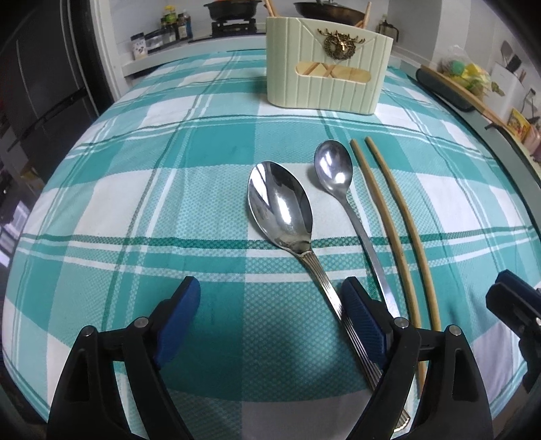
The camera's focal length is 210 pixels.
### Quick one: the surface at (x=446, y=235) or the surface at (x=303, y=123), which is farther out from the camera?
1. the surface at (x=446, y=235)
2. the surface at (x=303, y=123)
2.

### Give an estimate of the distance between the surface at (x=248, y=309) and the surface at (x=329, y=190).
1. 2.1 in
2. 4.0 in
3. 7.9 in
2.

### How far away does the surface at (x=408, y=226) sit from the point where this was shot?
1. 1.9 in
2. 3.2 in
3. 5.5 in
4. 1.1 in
3.

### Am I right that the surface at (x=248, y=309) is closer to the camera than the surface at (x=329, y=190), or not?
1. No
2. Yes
2.

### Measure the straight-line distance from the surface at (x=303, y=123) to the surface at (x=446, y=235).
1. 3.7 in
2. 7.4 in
2.

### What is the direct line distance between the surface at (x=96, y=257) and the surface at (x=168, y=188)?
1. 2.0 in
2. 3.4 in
2.

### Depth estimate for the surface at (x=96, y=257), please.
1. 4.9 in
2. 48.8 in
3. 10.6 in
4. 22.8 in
1.

